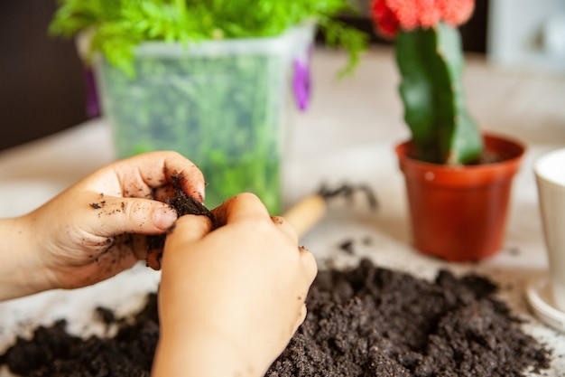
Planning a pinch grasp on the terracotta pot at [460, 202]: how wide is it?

7.4 cm

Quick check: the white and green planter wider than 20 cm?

no

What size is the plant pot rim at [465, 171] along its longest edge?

6.2 cm

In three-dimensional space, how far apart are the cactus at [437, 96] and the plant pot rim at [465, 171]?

4.3 cm

